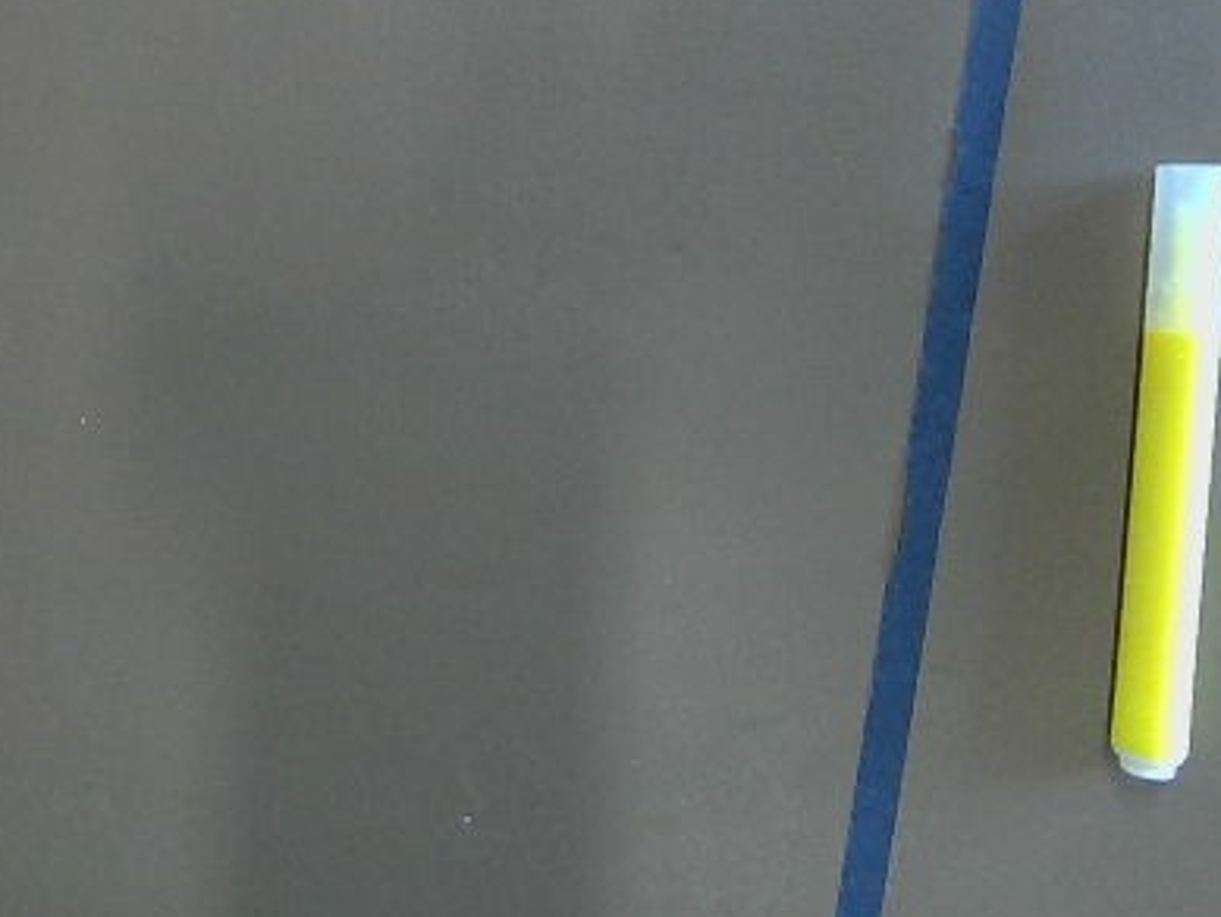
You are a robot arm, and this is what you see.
Could you tell me how long the yellow pen at [1191, 193] is in the real world? Answer in cm. Reply in plain English.
Answer: Looks like 13.3 centimeters.
What's the z-distance of the yellow pen at [1191, 193] from the camera? Answer in cm. Reply in plain English.
Answer: I'd say 30.6 centimeters.
